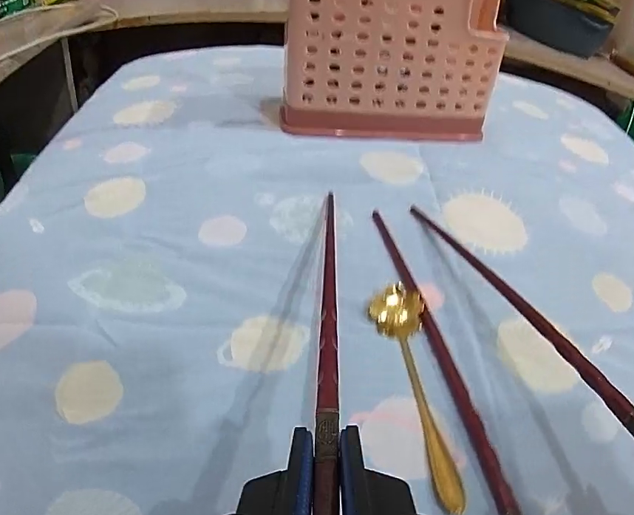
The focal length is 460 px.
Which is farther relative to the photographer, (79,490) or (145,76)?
(145,76)

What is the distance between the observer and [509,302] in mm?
242

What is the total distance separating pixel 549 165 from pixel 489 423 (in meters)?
0.285

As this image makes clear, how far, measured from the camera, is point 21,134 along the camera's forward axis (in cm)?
63.4

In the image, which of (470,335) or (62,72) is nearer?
(470,335)

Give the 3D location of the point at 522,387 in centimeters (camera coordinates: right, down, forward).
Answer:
(10.3, 6.2, 20.4)

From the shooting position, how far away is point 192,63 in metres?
0.508

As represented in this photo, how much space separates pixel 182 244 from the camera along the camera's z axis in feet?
0.856

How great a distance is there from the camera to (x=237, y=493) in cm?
15.8

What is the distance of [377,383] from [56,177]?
0.934 ft

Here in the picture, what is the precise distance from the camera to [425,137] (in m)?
0.379

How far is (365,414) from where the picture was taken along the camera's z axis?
0.618 ft

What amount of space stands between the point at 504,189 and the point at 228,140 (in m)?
0.221

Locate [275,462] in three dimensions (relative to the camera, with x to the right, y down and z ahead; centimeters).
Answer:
(-1.7, 8.2, 17.0)

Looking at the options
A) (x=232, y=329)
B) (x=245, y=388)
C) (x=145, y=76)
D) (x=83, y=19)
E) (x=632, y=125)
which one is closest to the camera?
(x=245, y=388)

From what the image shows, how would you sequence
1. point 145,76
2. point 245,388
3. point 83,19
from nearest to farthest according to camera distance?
point 245,388 → point 145,76 → point 83,19

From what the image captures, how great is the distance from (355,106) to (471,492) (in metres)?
0.297

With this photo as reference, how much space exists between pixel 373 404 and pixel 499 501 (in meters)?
0.071

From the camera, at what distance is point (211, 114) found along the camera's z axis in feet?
1.292

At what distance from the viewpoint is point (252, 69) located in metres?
0.488

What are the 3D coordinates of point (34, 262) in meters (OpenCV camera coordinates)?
(-0.174, -0.002, 0.243)

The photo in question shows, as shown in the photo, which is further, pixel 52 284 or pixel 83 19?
pixel 83 19

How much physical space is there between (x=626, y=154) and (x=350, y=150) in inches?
14.35
